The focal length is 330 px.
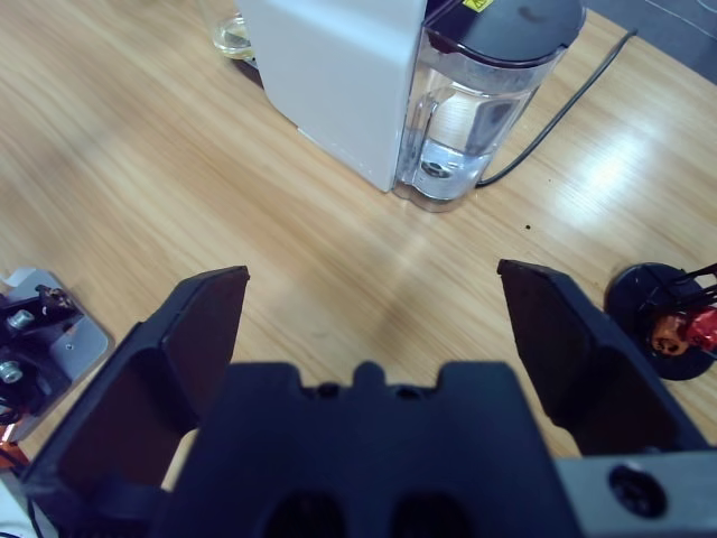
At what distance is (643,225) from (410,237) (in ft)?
0.80

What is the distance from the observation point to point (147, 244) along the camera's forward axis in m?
0.32

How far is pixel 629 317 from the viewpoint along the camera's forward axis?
0.30 metres

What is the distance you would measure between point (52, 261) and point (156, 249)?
98 mm

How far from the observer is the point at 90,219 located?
1.057 feet

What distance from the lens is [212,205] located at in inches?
13.05

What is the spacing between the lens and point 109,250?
12.32 inches

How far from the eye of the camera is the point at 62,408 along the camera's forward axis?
0.27 meters

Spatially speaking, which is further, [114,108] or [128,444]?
[114,108]

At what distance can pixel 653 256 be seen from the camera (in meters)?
0.33

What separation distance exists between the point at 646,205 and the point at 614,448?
0.39m

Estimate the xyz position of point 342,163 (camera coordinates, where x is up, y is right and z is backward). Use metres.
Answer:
(0.129, -0.027, -0.352)

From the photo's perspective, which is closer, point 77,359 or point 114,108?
point 77,359

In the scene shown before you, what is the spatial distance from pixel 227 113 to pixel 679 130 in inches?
20.64

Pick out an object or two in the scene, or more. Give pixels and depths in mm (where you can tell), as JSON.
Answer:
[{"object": "cable", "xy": [559, 116]}, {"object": "machine", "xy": [337, 67], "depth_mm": 246}]

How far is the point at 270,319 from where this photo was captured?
298 mm

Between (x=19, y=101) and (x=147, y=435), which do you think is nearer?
(x=147, y=435)

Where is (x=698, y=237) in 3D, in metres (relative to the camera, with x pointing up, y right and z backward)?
(0.050, 0.346, -0.339)
